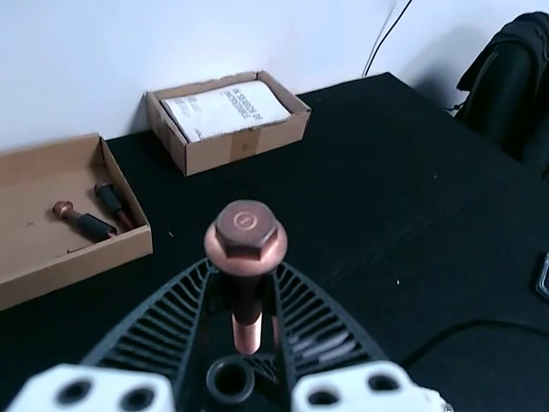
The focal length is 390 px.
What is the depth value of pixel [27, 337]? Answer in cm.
31.3 centimeters
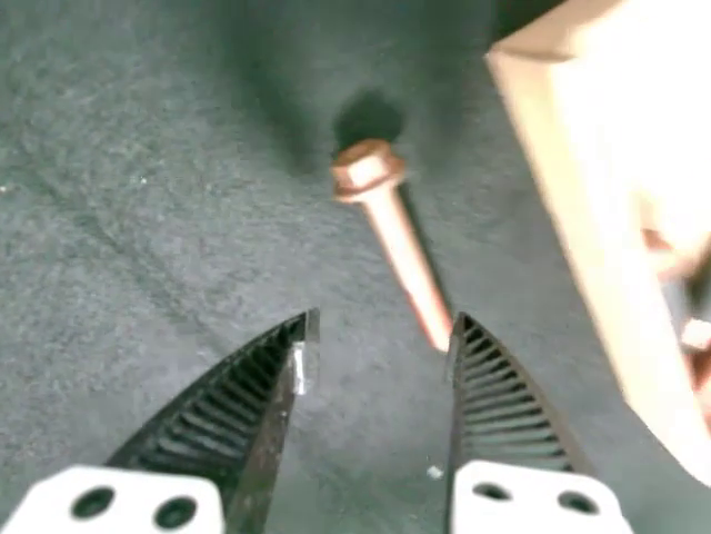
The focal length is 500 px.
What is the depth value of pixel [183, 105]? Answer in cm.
13.6 centimeters
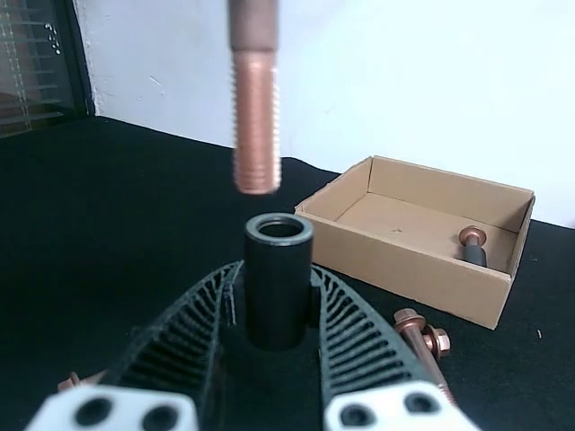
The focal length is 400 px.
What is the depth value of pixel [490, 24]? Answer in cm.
35.0 centimeters
